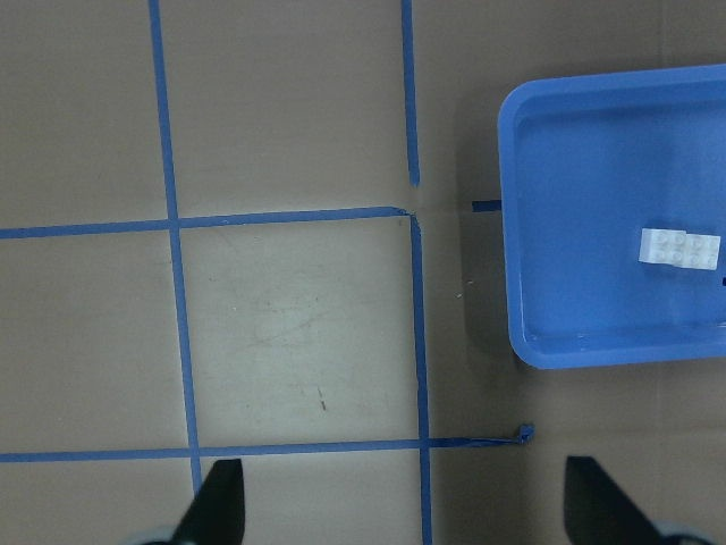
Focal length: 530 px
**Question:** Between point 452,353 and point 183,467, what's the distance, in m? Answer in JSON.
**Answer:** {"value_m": 0.306}

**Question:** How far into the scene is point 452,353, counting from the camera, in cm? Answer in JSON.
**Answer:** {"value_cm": 53.2}

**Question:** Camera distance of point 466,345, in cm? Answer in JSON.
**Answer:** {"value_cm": 53.0}

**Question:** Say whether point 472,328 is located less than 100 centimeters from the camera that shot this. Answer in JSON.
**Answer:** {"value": true}

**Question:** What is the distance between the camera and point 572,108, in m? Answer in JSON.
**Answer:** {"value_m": 0.497}

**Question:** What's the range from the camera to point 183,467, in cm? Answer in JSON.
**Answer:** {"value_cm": 55.3}

